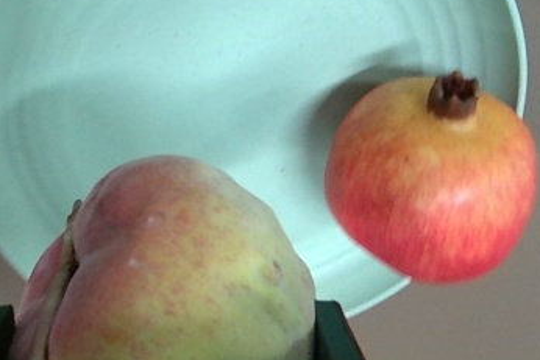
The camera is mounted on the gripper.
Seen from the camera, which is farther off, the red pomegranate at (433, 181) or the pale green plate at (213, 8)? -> The pale green plate, I'd say.
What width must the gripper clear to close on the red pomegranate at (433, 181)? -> It measures about 7.4 cm.
